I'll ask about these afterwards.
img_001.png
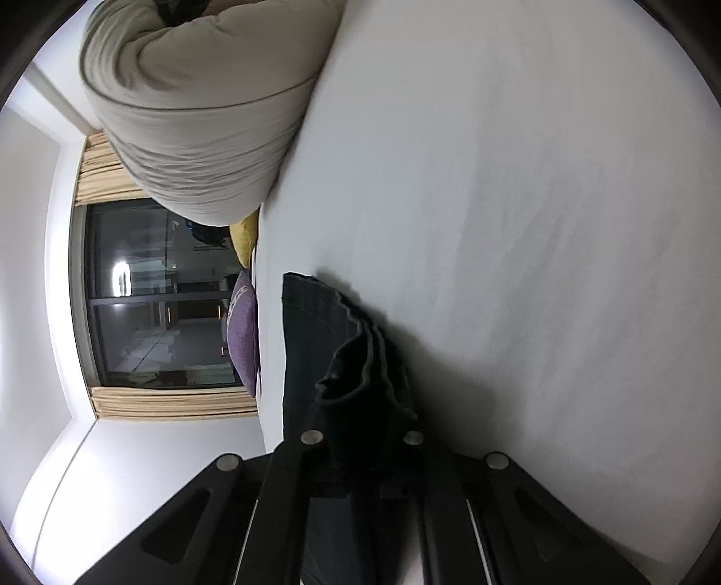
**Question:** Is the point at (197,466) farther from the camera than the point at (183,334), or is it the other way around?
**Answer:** the point at (183,334)

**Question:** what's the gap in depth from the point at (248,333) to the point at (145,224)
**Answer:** 4.2 ft

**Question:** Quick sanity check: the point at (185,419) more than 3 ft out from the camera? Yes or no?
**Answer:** yes

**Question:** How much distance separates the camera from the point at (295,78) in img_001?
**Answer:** 0.7 ft

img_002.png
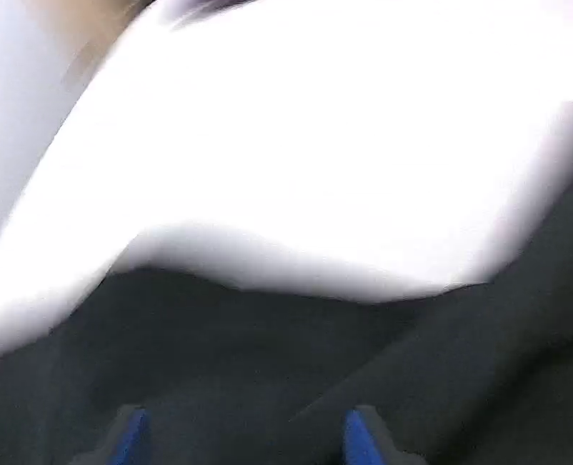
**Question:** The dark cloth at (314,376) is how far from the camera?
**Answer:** 0.6 ft

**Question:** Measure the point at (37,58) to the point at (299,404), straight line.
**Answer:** 6.9 ft

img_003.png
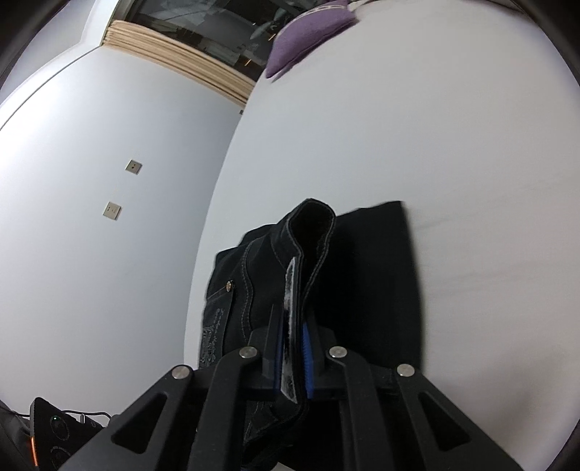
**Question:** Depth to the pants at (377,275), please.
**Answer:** 0.5 ft

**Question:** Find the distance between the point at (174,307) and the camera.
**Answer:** 4.0 ft

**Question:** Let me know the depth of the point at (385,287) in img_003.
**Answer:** 0.5 ft

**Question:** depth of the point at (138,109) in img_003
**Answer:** 4.1 ft

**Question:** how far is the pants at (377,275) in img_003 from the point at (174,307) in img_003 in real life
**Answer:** 4.5 ft

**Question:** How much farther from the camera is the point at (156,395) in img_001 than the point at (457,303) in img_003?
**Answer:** 6.3 ft

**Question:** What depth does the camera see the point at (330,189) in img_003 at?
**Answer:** 0.7 ft

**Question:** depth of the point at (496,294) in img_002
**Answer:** 0.6 ft

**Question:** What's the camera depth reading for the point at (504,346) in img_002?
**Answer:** 0.5 ft

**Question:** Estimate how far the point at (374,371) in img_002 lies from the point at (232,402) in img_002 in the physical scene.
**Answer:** 0.2 ft

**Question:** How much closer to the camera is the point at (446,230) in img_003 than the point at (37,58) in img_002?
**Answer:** 5.2 ft

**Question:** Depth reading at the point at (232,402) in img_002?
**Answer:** 0.6 ft

